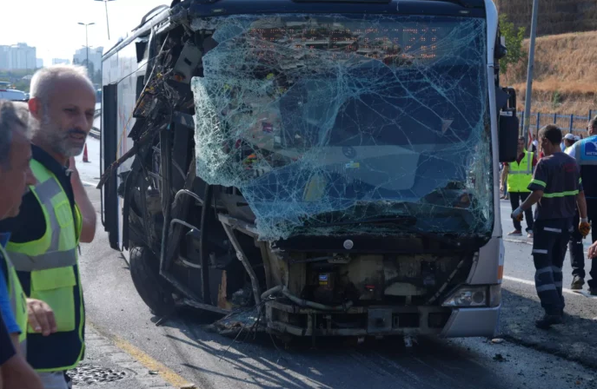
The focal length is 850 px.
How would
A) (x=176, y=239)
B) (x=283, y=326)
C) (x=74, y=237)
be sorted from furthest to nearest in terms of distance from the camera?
(x=176, y=239), (x=283, y=326), (x=74, y=237)

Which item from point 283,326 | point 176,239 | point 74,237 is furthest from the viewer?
point 176,239

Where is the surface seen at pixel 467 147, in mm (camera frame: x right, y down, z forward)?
(1252, -350, 6281)

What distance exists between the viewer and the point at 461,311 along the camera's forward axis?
610cm

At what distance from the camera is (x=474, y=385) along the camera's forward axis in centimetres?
593

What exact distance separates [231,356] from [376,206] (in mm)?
1662

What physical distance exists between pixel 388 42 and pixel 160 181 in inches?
105

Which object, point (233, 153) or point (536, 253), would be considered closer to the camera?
point (233, 153)

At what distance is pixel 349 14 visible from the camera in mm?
6414

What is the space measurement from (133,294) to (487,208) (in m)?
4.50

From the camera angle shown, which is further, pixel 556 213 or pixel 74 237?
pixel 556 213

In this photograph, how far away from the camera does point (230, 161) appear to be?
625 cm

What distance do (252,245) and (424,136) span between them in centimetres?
151

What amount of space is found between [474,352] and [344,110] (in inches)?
90.3

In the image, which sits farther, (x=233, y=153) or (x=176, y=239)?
(x=176, y=239)

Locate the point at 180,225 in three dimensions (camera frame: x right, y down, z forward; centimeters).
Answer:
(-103, 27, 739)

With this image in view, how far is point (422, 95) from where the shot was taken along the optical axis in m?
6.34

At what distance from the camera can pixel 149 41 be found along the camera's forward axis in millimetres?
7950

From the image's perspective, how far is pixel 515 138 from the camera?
646cm

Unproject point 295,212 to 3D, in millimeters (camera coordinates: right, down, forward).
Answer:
(-18, 126, 5996)

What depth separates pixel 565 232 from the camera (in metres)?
8.37

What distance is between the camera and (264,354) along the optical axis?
6610 mm

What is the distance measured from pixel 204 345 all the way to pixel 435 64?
2.90 meters
